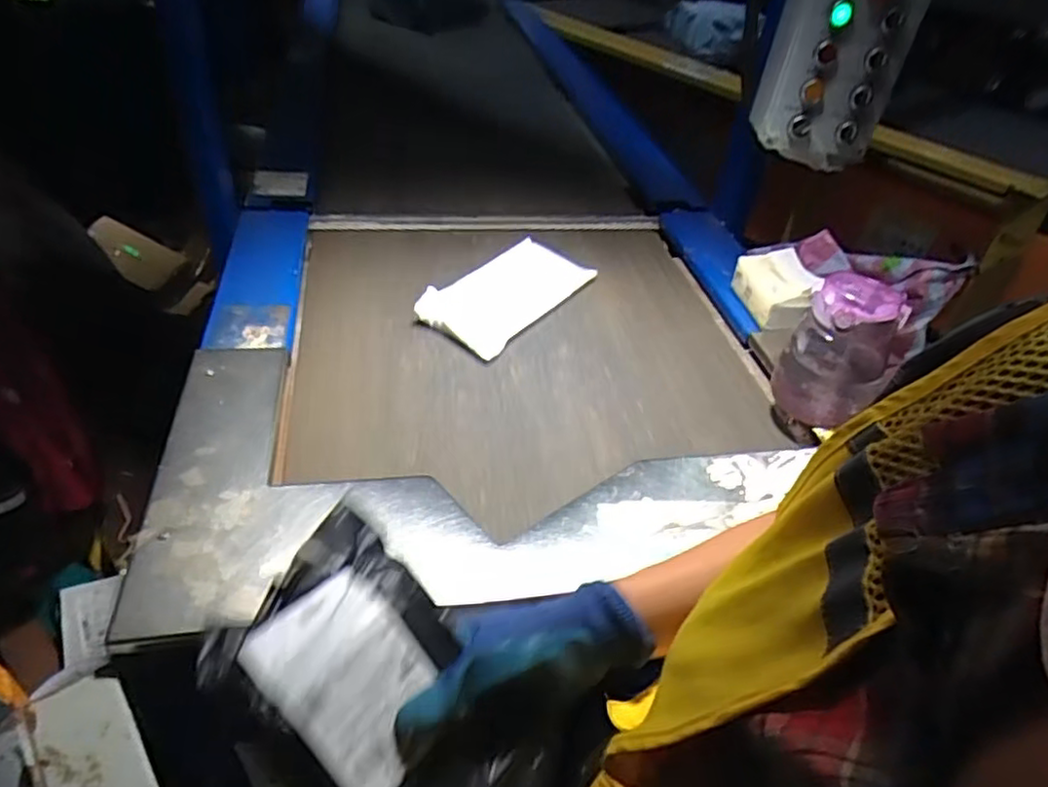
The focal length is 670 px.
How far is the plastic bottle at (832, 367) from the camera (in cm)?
81.8
